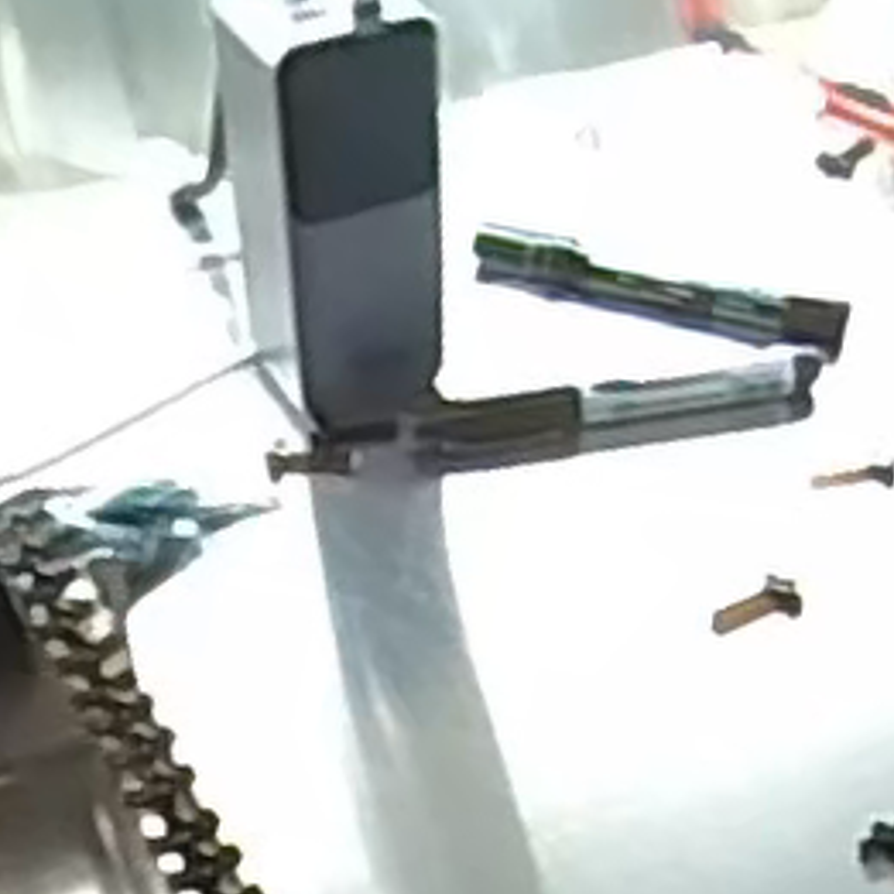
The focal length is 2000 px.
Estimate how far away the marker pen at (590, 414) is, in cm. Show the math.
Edges: (291, 459), (814, 391)
Physical span parallel to the image plane ≈ 17.2 cm
Span in the image = √((814 − 291)² + (459 − 391)²) = 527 px
Depth = focal length × physical span / span in the image = 2000 × 17.2 / 527 = 65.3 cm
